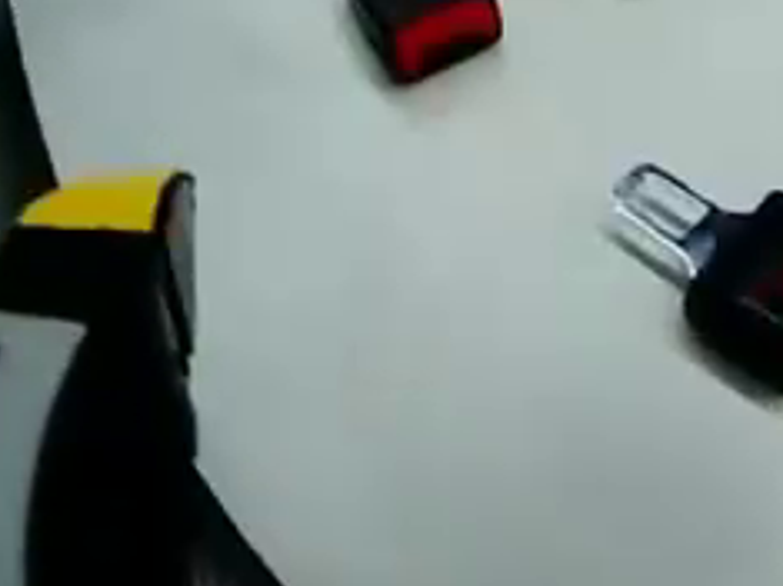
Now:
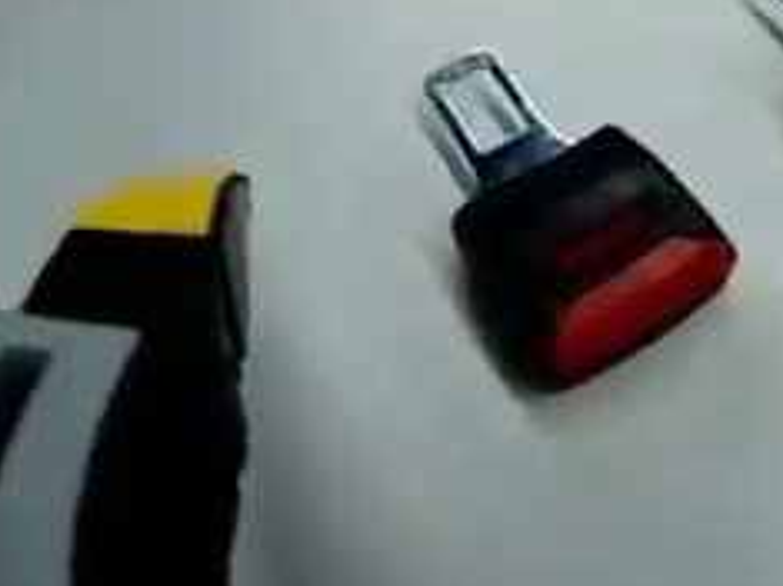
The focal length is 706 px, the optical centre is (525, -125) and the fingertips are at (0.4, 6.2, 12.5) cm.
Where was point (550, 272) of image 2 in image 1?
[780, 299]
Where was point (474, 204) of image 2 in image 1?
[708, 270]
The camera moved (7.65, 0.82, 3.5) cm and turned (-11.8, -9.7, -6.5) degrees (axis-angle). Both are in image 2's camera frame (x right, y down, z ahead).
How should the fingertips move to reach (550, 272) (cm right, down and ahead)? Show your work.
In image 1: (780, 299)
Lens distortion: too large to triangulate
Estimated depth ≈ 11.8 cm
Right of the camera ≈ 0.5 cm
Down from the camera ≈ 7.5 cm
Offset = (right, down, depth) - fingertips = (0.5, 7.5, 11.8) - (0.4, 6.2, 12.5) = (0.1, 1.3, -0.7) cm
Between the fingers? maybe
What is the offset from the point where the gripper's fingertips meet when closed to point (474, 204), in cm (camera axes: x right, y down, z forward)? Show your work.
In image 1: (708, 270)
Lens distortion: too large to triangulate
Estimated depth ≈ 13.5 cm
Right of the camera ≈ -1.0 cm
Down from the camera ≈ 6.8 cm
Offset = (right, down, depth) - fingertips = (-1.0, 6.8, 13.5) - (0.4, 6.2, 12.5) = (-1.4, 0.6, 1.0) cm
Between the fingers? maybe
